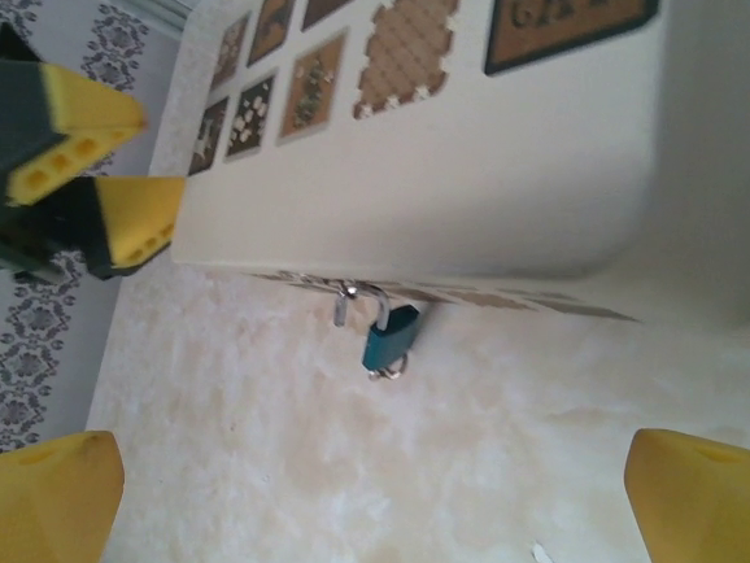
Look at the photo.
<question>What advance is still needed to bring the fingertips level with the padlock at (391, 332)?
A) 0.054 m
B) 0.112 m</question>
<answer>B</answer>
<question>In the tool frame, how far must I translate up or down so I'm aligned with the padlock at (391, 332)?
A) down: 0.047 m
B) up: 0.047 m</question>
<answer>A</answer>
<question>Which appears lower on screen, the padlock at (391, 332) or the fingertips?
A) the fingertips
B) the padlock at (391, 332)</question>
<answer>A</answer>
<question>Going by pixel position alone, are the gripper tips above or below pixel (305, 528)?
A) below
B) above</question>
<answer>B</answer>
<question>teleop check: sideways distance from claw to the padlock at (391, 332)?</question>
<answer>Right: 0.008 m.</answer>
